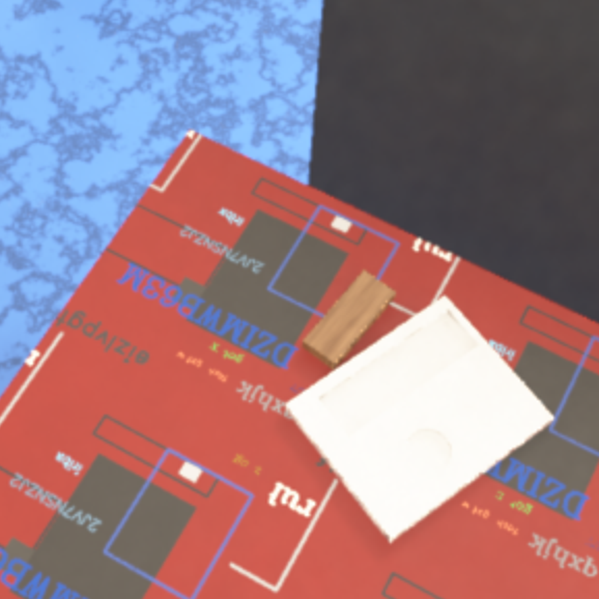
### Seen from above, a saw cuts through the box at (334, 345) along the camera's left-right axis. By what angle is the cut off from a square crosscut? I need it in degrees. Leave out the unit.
34

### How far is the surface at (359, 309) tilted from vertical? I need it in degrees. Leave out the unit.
89

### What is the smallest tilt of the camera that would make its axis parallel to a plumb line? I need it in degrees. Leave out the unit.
26

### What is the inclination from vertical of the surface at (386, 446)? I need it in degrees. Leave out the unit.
90

